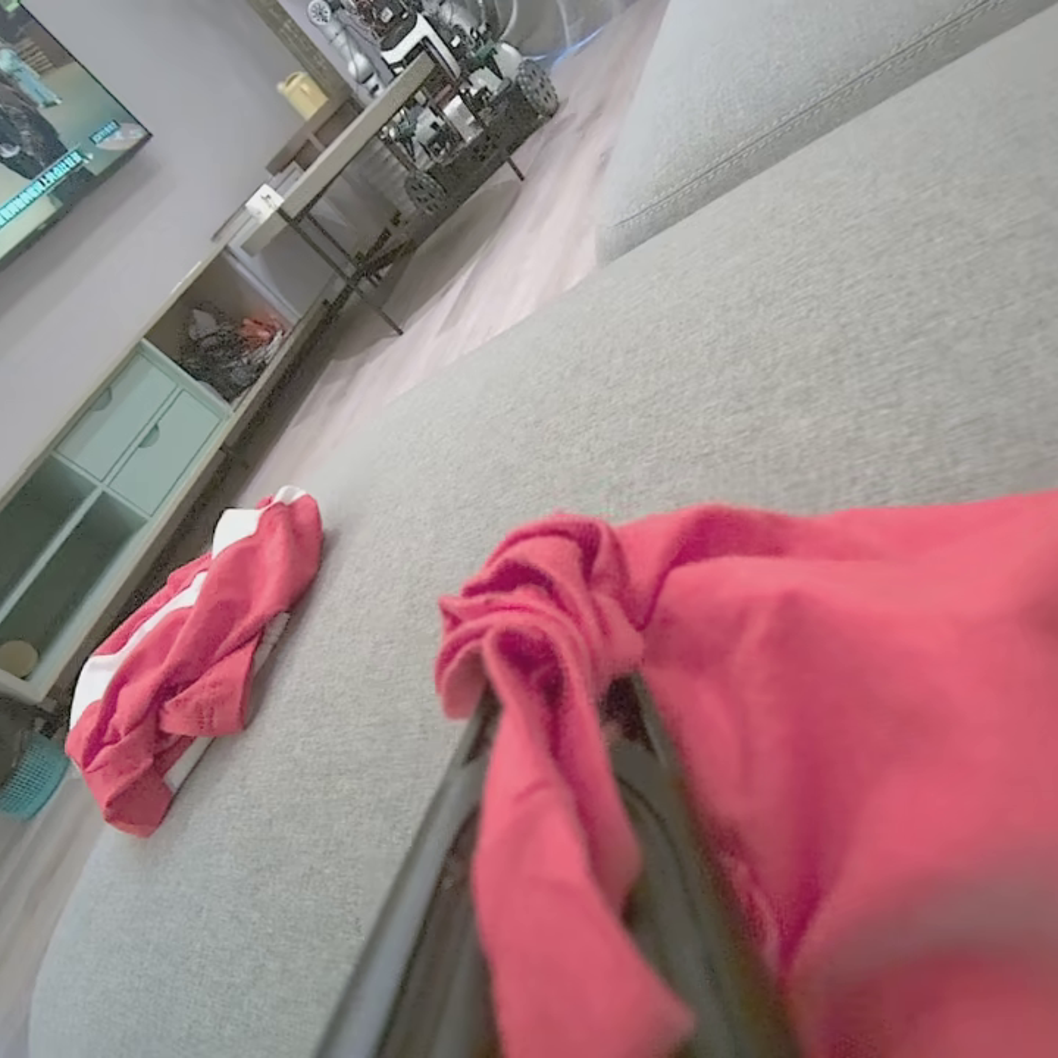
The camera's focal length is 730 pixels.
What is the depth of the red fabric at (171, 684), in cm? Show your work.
Physical span ≈ 17.3 cm
Edges: (88, 783), (318, 512)
Span in pixels = √((318 - 88)² + (783 - 512)²) = 355 px
Distance = focal length × physical span / span in pixels = 730 × 17.3 / 355 = 35.6 cm
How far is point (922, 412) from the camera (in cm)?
17.8
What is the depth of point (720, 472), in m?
0.216
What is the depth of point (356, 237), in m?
3.062
